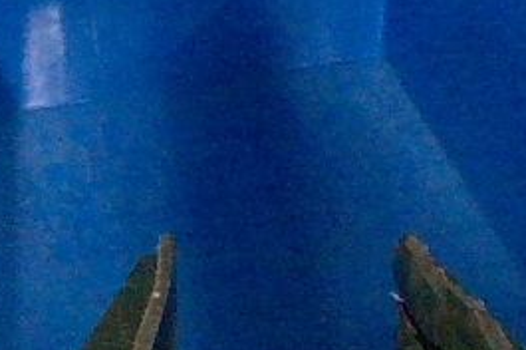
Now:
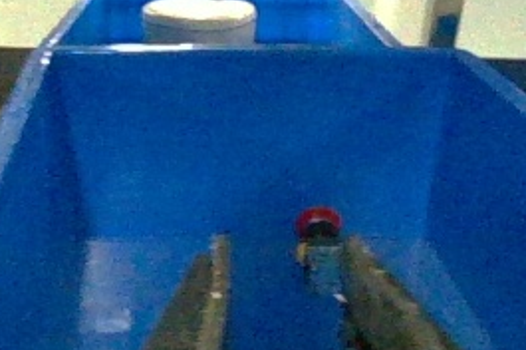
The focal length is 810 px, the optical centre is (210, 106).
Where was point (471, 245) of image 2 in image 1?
[436, 73]
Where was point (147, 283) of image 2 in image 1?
[87, 155]
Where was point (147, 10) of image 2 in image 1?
out of view
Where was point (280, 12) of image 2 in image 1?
out of view
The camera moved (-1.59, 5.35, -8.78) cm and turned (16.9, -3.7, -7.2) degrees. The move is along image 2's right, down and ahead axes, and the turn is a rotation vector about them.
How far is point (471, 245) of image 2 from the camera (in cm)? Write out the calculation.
Same point in image 1: (436, 73)
Lens distortion: small
With the camera's turn undone = (436, 73) rotated by (-16.9, 3.7, 7.2) degrees = (490, 352)
Disparity in y = 352 - 245 = 107 px
Pixels from centre = 352 - 106 = 246 px
Depth = (focal length * move down - pixels from centre * move ahead) / disparity = (810 * 5.35 - 246 * (-8.78)) / 107 = (4333.5 - (-2159.88)) / 107 = 6493.38 / 107 = 60.7 cm
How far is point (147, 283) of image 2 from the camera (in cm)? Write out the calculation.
Same point in image 1: (87, 155)
Lens distortion: small
With the camera's turn undone = (87, 155) rotated by (-16.9, 3.7, 7.2) degrees = (113, 391)
Disparity in y = 391 - 283 = 108 px
Pixels from centre = 391 - 106 = 285 px
Depth = (focal length * move down - pixels from centre * move ahead) / disparity = (810 * 5.35 - 285 * (-8.78)) / 108 = (4333.5 - (-2502.3)) / 108 = 6835.8 / 108 = 63.3 cm
